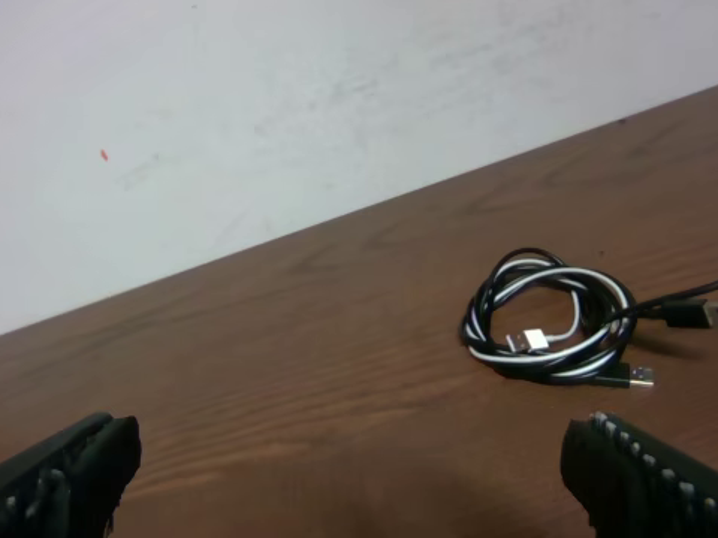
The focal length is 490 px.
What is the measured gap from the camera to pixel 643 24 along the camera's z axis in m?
0.581

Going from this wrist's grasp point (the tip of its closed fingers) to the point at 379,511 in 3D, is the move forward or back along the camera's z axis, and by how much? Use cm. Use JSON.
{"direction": "forward", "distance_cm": 17.3}

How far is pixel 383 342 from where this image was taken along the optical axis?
389 millimetres

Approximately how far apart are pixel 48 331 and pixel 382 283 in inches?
17.16

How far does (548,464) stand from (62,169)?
556 mm

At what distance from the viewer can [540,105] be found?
60.3cm

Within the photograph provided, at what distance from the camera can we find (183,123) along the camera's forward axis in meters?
0.537

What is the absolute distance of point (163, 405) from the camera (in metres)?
0.404

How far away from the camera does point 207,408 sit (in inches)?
15.12

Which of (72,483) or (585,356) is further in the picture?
(585,356)

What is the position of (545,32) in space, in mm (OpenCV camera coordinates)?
(216, -276, 564)

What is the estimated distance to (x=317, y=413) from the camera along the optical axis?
346mm

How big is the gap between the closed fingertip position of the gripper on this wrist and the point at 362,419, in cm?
24.2

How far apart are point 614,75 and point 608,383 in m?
0.467

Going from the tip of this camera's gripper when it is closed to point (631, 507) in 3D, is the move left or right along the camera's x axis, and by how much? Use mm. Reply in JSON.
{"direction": "right", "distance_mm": 47}

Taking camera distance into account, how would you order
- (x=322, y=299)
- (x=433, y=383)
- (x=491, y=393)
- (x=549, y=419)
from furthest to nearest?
(x=322, y=299), (x=433, y=383), (x=491, y=393), (x=549, y=419)

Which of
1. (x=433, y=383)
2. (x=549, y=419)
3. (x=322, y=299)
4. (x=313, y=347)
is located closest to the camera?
(x=549, y=419)

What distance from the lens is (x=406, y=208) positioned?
59.1 centimetres

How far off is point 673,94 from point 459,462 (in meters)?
0.598

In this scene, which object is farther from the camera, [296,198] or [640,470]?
[296,198]

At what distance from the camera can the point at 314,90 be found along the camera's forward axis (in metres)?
0.548

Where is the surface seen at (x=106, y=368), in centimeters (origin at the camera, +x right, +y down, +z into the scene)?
(-25.2, 10.0, 48.1)

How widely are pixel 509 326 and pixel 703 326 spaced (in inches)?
4.74

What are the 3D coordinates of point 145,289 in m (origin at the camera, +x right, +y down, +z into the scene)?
(-0.273, 0.026, 0.617)

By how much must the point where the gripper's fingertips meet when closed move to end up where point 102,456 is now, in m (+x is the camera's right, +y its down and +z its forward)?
(-0.044, 0.000, -0.008)

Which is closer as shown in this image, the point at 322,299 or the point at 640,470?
the point at 640,470

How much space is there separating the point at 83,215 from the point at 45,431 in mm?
254
